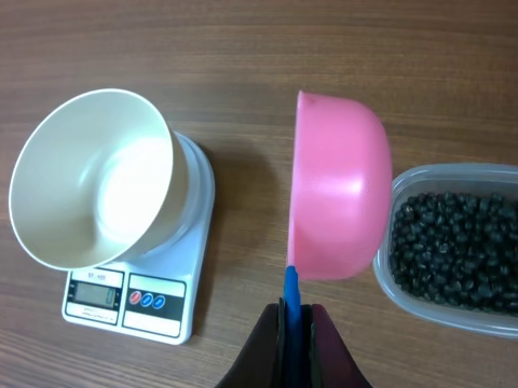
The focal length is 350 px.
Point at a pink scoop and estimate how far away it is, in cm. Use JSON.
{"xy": [341, 157], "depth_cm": 10.7}
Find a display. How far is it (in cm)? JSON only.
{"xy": [92, 294], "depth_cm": 36.9}
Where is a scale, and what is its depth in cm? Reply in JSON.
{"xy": [131, 296], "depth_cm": 35.8}
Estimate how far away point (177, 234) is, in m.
0.347
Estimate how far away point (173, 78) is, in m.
0.442
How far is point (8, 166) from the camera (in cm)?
46.5
